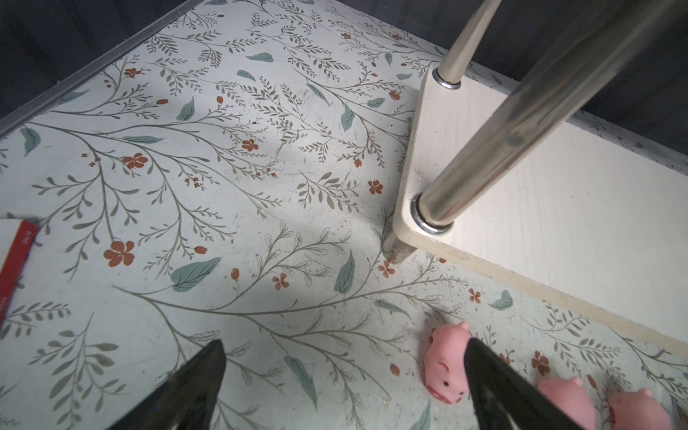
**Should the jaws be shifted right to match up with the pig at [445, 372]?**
yes

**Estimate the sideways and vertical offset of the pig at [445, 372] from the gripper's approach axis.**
2.6 in right / 2.7 in down.

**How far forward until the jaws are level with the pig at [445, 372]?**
1.4 in.

